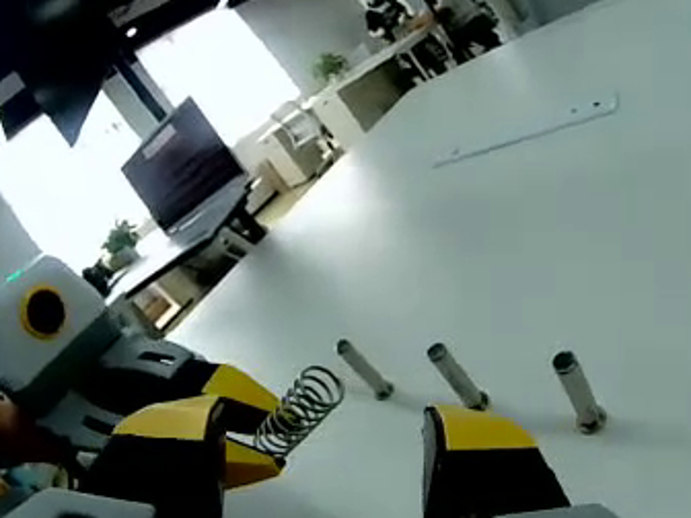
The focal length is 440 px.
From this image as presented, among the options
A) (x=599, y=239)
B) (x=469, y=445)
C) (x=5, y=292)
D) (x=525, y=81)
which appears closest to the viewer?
(x=469, y=445)

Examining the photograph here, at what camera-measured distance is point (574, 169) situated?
38.7cm

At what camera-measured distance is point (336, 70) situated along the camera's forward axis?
4.216 m

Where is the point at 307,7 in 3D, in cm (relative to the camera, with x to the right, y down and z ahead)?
(-45.5, -323.0, 493.5)

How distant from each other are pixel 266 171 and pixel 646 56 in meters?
4.620

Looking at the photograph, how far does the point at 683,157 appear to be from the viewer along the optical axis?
0.920 feet

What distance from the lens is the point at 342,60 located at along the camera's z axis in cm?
417.2

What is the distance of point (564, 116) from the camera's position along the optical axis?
0.482 m

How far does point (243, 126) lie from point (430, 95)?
4.034 m

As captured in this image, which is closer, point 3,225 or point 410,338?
point 410,338

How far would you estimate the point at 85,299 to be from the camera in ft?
0.654

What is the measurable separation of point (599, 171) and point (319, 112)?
384.5 cm

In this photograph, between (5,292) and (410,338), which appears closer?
(5,292)

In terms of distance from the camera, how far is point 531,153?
1.551 ft

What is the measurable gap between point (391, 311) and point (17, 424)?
1.072 ft

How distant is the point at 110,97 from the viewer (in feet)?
12.273

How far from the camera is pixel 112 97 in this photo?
3.746 metres

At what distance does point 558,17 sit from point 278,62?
447.5 centimetres

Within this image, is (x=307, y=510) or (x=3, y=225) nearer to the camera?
(x=307, y=510)

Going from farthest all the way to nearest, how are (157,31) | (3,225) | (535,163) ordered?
1. (157,31)
2. (3,225)
3. (535,163)

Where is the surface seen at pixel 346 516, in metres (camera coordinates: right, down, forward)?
(0.004, 0.167, 0.247)

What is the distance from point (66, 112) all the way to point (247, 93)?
3995 millimetres

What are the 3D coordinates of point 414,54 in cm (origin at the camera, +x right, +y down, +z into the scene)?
(68.7, -192.3, 379.3)
